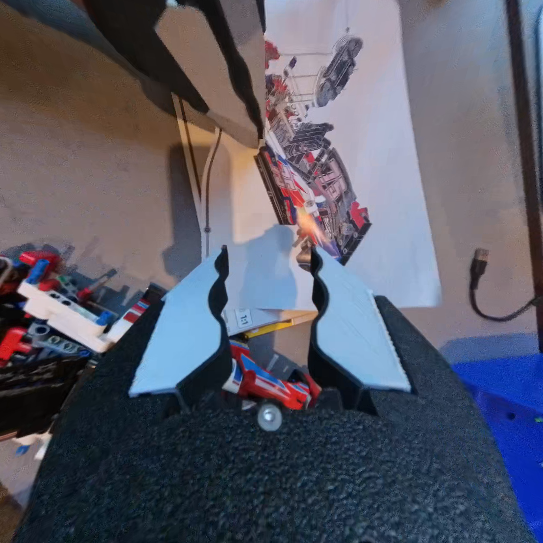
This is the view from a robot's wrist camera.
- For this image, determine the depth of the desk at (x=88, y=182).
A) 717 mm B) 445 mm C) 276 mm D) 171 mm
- D
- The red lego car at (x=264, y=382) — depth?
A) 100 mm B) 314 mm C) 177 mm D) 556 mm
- C
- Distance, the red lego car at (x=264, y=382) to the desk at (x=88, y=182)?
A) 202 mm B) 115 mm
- A
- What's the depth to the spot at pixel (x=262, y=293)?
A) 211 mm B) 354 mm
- A
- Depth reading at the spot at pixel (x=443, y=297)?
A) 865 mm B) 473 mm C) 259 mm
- C
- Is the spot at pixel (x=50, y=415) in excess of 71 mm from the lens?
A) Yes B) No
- A
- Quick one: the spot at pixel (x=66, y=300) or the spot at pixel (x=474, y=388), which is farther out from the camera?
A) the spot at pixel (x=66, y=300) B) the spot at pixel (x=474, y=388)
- B
